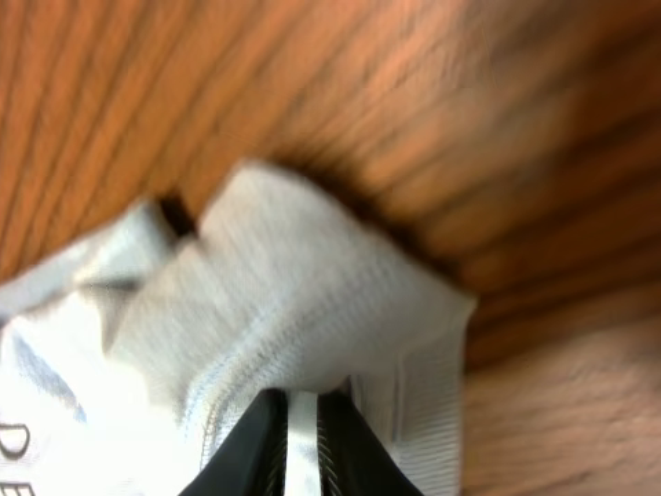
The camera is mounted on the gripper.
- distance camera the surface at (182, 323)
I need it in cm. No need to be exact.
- ~10 cm.
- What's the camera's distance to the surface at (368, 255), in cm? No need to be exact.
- ~8 cm.
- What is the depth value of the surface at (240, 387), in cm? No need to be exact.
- ~10 cm.
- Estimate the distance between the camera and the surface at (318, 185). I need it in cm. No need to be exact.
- ~9 cm.
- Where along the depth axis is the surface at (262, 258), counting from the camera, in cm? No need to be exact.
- ~9 cm.
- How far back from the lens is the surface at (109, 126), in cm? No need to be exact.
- ~11 cm.
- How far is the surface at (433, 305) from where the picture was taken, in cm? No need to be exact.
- ~9 cm.
